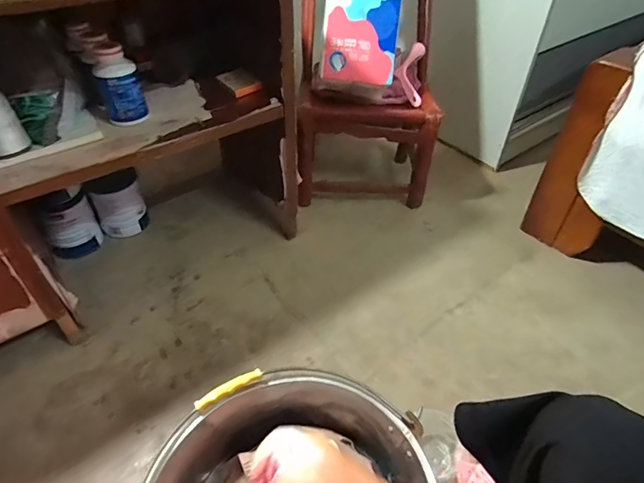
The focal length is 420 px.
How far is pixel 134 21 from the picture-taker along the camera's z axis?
0.978 meters

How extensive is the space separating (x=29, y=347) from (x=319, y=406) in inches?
26.34

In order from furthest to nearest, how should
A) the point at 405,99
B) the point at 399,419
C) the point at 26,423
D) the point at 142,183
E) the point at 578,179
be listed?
the point at 142,183, the point at 405,99, the point at 578,179, the point at 26,423, the point at 399,419

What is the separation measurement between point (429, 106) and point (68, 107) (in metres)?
0.824

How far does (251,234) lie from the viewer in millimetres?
1214

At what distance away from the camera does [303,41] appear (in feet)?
3.765

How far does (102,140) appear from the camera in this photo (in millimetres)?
776

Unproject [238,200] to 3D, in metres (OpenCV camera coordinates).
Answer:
(-0.256, -0.127, 1.282)

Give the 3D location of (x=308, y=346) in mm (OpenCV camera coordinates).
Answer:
(-30, 236, 941)

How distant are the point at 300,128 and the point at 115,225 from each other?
0.574 m

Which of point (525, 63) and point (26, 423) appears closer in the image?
point (26, 423)

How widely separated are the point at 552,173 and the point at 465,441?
2.499ft

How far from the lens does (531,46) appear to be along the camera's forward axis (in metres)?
1.066

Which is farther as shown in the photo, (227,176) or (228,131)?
(227,176)

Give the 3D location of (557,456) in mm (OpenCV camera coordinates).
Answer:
(198, 181, 351)

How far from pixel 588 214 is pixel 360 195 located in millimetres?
635

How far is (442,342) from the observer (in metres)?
0.924

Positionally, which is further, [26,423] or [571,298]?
[571,298]

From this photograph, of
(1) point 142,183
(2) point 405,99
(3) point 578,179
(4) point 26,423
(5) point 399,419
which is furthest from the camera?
(1) point 142,183

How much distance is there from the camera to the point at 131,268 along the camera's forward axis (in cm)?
117.6

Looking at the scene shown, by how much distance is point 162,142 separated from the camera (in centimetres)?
78.7

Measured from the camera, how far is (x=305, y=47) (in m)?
1.152

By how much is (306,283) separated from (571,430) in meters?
0.744
